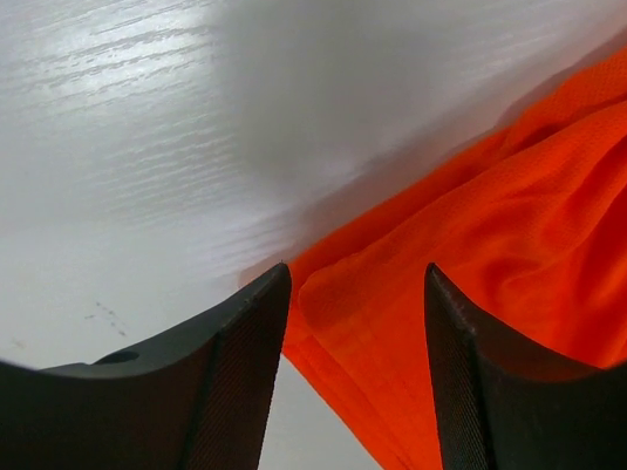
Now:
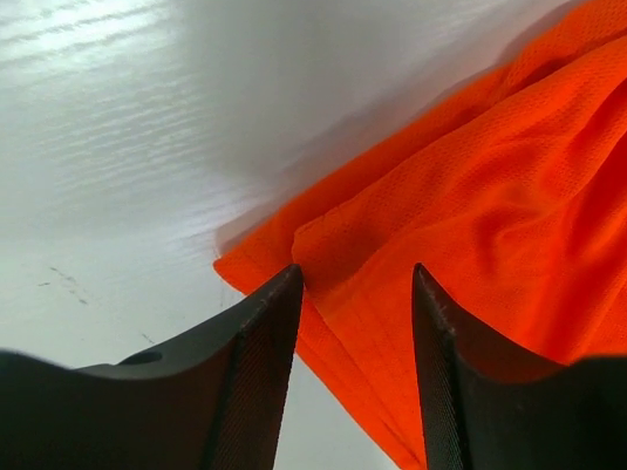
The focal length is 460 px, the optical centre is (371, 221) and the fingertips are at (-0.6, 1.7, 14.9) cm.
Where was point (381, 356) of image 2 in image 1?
[393, 394]
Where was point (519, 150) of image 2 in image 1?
[519, 206]
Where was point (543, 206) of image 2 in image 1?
[545, 258]
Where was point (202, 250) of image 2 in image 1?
[227, 290]
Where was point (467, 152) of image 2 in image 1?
[470, 207]
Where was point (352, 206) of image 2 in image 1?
[361, 255]
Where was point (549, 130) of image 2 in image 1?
[546, 189]
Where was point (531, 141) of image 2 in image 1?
[530, 198]
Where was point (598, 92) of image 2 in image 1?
[590, 155]
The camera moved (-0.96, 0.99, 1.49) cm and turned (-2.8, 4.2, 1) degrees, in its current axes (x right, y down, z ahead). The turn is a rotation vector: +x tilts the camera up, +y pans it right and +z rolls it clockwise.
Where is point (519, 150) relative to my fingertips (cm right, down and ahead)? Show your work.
Same point in image 1: (519, 206)
Lens distortion: small
With the camera's turn undone = (519, 206) rotated by (2.8, -4.2, -1) degrees = (482, 182)
Disparity in x = 482 - 519 = -37 px
Pixels from centre = 482 - 371 = 111 px
Depth = (focal length * move right - pixels from centre * move ahead) / disparity = (460 * (-0.96) - 111 * 1.49) / (-37) = (-441.6 - 165.39) / (-37) = -606.99 / (-37) = 16.4 cm
Right of the camera = (x - centre x) * depth / focal length = (519 - 371) * 16.4 / 460 = 5.3 cm
Down from the camera = (y - centre y) * depth / focal length = (150 - 221) * 16.4 / 460 = -2.5 cm
From the fingertips = (right, down, depth) - fingertips = (5.3, -2.5, 16.4) - (-0.6, 1.7, 14.9) = (5.9, -4.2, 1.5) cm
Would the fingertips close on that exact spot? no
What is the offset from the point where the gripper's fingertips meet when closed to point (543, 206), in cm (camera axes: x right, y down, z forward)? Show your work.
Same point in image 1: (545, 258)
Lens distortion: small
With the camera's turn undone = (545, 258) rotated by (2.8, -4.2, -1) degrees = (507, 232)
Disparity in x = 507 - 543 = -36 px
Pixels from centre = 507 - 371 = 136 px
Depth = (focal length * move right - pixels from centre * move ahead) / disparity = (460 * (-0.96) - 136 * 1.49) / (-36) = (-441.6 - 202.64) / (-36) = -644.24 / (-36) = 17.9 cm
Right of the camera = (x - centre x) * depth / focal length = (543 - 371) * 17.9 / 460 = 6.7 cm
Down from the camera = (y - centre y) * depth / focal length = (206 - 221) * 17.9 / 460 = -0.6 cm
From the fingertips = (right, down, depth) - fingertips = (6.7, -0.6, 17.9) - (-0.6, 1.7, 14.9) = (7.3, -2.3, 3.0) cm
Would the fingertips close on that exact spot? no
